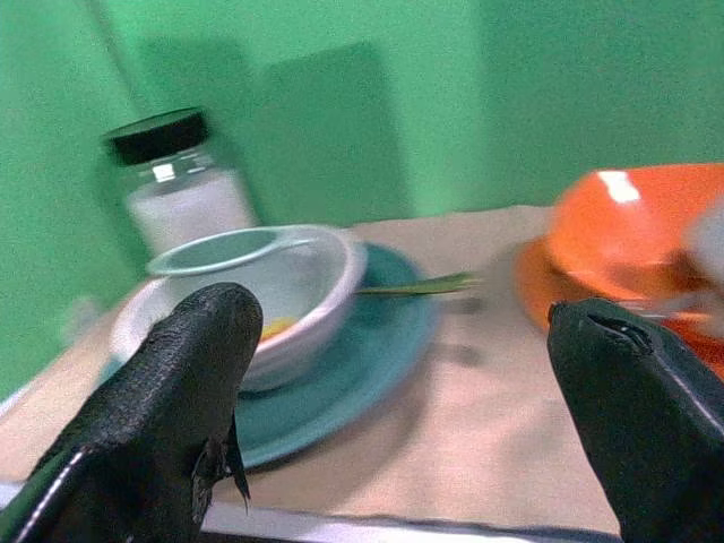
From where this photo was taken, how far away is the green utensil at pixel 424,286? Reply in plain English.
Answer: The range from the camera to the green utensil at pixel 424,286 is 11.8 in.
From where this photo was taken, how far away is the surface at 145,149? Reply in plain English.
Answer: The range from the camera to the surface at 145,149 is 15.5 in.
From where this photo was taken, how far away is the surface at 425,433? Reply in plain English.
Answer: The range from the camera to the surface at 425,433 is 9.8 in.
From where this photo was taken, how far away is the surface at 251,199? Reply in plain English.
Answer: The range from the camera to the surface at 251,199 is 19.7 in.
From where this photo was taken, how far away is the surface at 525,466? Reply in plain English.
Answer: The range from the camera to the surface at 525,466 is 8.7 in.
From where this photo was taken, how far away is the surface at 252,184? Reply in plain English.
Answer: The range from the camera to the surface at 252,184 is 19.4 in.
